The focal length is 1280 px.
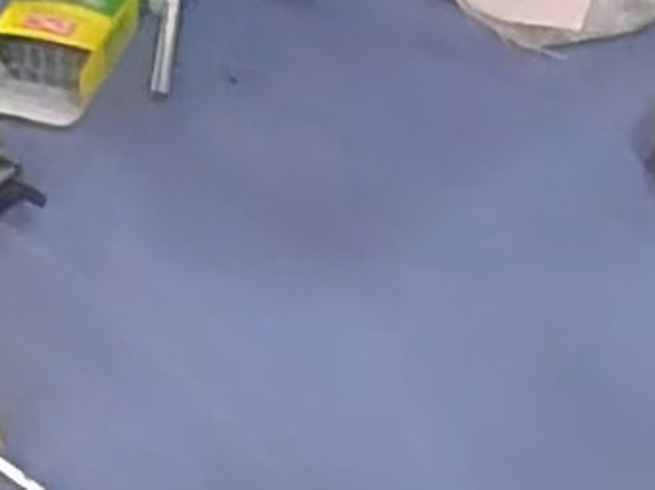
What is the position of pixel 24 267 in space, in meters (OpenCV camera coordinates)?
(-0.174, 0.013, 0.726)

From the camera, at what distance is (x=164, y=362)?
26.47 inches

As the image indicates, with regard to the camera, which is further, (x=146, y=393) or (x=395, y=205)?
(x=395, y=205)

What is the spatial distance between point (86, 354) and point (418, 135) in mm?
264

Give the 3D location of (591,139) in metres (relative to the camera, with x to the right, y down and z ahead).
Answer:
(0.167, -0.068, 0.824)

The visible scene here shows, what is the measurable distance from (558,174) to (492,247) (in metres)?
0.080

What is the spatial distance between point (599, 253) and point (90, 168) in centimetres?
31.2

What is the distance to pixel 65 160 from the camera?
31.45 inches

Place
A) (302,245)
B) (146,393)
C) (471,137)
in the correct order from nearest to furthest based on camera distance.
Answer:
(146,393), (302,245), (471,137)

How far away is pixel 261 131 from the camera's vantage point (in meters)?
0.805

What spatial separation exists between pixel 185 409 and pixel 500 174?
26.1 cm

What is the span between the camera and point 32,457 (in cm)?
62.5

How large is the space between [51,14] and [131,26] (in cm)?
5.5

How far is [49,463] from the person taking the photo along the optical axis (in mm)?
624

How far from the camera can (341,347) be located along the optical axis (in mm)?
691

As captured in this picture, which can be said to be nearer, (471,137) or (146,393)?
(146,393)

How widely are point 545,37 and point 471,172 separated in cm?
15.9

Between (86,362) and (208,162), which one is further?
(208,162)

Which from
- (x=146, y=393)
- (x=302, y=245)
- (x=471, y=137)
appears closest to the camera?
(x=146, y=393)

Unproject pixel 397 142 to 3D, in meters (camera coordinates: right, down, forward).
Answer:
(0.044, -0.064, 0.804)

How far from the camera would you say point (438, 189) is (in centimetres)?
78.1

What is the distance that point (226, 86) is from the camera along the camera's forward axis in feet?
2.747

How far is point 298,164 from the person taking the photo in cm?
78.5
